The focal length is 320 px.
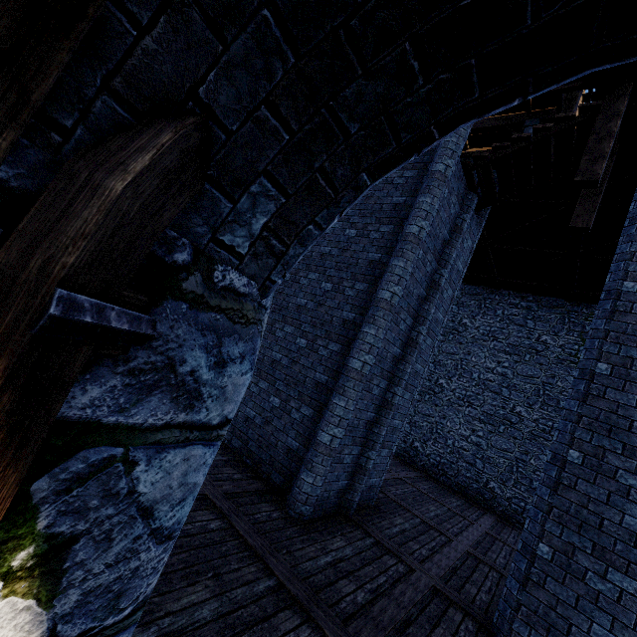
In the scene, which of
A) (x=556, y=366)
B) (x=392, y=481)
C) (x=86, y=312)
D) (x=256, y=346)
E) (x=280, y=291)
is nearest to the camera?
(x=86, y=312)

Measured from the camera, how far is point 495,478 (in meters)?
13.8

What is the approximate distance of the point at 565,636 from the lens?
174 inches

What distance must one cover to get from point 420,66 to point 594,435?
6.16m

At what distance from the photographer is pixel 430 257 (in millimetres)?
7098

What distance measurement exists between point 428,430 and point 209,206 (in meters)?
16.9

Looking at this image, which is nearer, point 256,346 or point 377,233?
point 256,346

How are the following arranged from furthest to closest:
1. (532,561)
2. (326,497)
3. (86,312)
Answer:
(326,497), (532,561), (86,312)

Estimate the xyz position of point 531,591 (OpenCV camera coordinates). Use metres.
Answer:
(3.19, 4.08, 4.76)

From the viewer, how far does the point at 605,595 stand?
4363mm

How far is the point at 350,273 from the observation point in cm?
752

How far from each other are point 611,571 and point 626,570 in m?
0.17

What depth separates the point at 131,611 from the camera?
1456 mm

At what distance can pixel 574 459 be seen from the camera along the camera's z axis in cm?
502

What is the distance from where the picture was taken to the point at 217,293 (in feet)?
4.50

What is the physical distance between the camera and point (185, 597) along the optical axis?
3238 mm

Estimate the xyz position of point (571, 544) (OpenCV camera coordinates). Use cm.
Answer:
(374, 335, 471)

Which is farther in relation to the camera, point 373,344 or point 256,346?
point 373,344

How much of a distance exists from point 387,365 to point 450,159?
4.57 meters

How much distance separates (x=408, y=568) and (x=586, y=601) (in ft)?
8.41

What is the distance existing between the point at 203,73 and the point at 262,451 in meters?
7.24

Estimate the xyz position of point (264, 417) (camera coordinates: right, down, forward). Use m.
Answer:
(-1.26, 2.31, 7.43)

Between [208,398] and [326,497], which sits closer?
[208,398]
